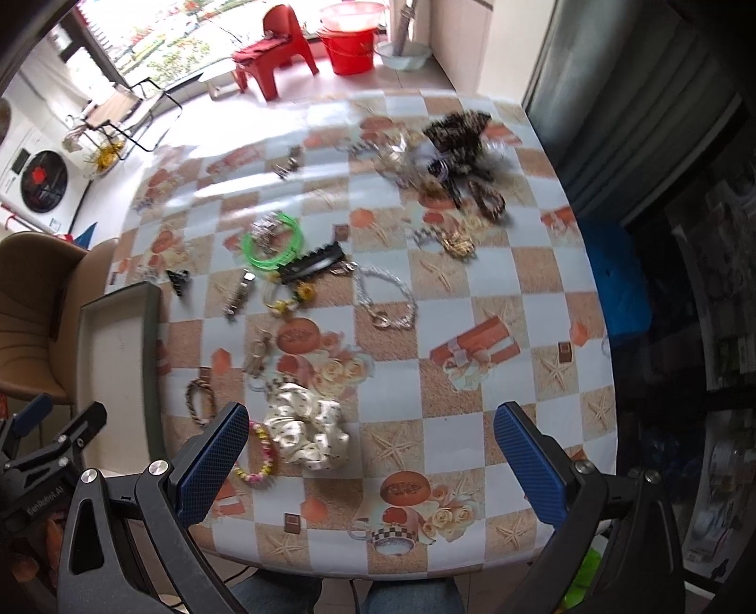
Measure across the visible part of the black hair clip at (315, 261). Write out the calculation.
True size: about 8.0 cm
Opposite edges: (280, 277), (342, 250)
Size in the image = sqrt((342 - 280)^2 + (277 - 250)^2) = 68 px
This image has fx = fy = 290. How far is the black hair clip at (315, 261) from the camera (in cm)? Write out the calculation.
Distance = focal length * true size / size in the image = 290 * 8.0 / 68 = 34.1 cm
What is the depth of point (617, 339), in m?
0.438
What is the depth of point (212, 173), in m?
0.392
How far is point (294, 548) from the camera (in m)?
0.254
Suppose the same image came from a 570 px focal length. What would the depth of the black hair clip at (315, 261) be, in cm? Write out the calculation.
Distance = focal length * true size / size in the image = 570 * 8.0 / 68 = 67.1 cm
